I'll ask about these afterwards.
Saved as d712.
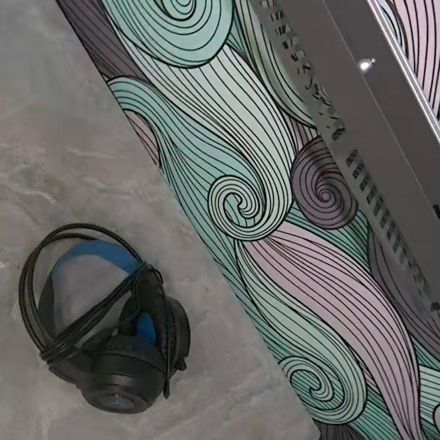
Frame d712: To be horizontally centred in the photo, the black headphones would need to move right.
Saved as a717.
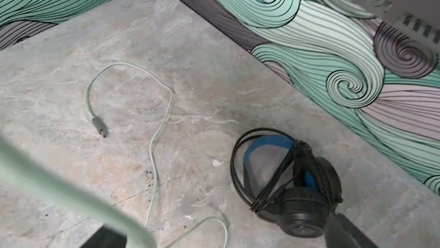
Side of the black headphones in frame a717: right.
